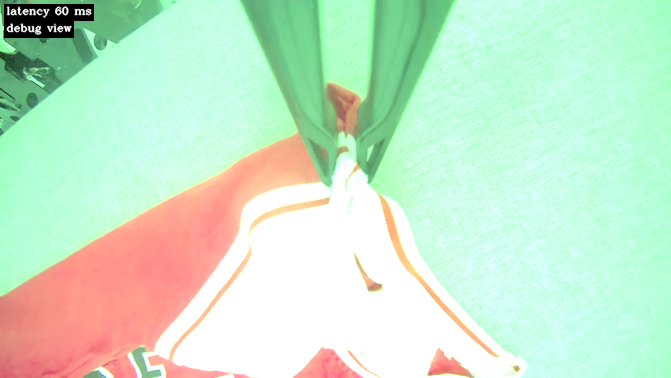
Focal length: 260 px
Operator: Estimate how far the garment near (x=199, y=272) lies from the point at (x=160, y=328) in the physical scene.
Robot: 4.1 cm
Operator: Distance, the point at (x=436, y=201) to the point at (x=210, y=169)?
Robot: 12.9 cm
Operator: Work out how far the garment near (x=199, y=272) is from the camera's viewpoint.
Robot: 14.0 cm
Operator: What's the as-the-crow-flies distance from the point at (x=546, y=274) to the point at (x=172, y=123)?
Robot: 23.0 cm
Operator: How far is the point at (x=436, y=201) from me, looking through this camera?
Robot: 13.6 cm
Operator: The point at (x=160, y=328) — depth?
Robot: 14.1 cm
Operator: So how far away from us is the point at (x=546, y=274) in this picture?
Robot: 13.4 cm
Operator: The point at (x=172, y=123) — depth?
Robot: 15.2 cm
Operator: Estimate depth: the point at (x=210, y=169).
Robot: 14.9 cm
